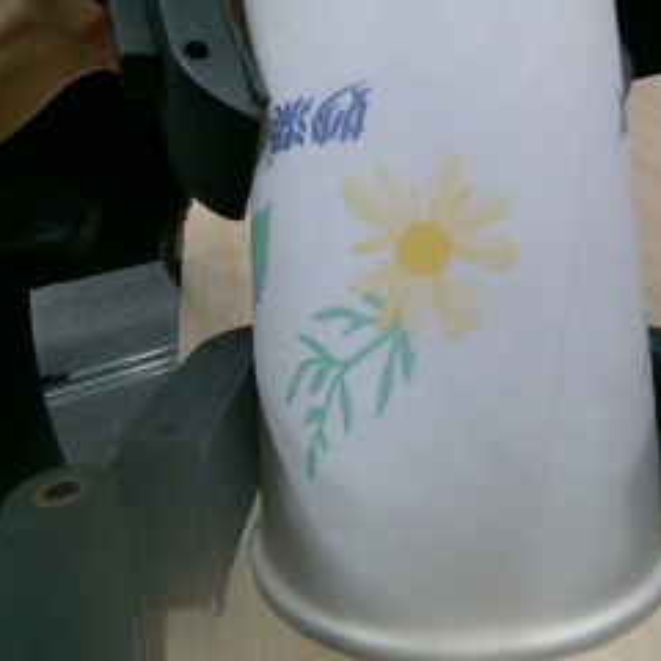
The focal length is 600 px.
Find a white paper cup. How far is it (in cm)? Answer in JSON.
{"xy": [466, 538], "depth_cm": 5.9}
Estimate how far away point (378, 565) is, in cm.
6.0
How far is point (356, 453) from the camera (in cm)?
6.0
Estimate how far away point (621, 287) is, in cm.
6.3
